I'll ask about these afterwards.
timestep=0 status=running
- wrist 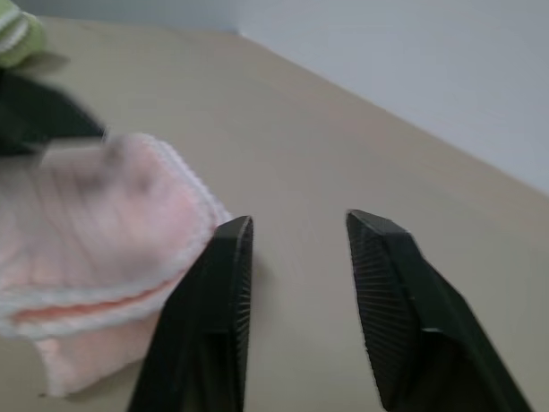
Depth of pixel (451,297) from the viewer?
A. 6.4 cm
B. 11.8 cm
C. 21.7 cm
A
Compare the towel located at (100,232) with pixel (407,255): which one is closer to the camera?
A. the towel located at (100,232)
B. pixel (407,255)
B
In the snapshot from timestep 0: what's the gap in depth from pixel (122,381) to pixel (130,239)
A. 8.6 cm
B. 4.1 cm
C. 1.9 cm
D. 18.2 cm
B
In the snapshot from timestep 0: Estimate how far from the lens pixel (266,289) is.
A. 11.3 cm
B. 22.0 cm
B
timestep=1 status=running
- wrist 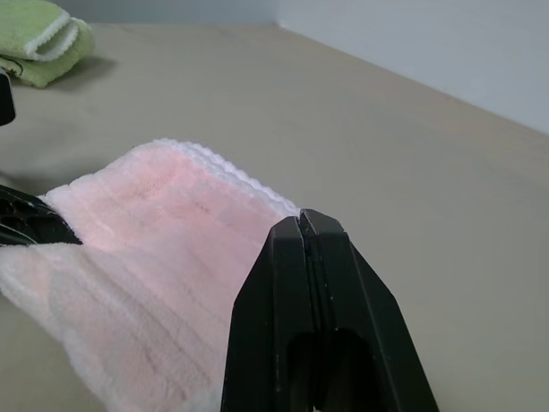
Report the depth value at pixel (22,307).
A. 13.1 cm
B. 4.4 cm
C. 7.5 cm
A
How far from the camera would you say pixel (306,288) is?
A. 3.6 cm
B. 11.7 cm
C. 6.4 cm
C
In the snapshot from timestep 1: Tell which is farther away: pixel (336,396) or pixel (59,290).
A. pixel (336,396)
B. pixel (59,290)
B
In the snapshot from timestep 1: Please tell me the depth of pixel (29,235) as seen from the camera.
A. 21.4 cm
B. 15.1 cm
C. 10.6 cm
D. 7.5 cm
B
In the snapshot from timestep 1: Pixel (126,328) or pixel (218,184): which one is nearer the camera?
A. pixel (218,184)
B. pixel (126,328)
B
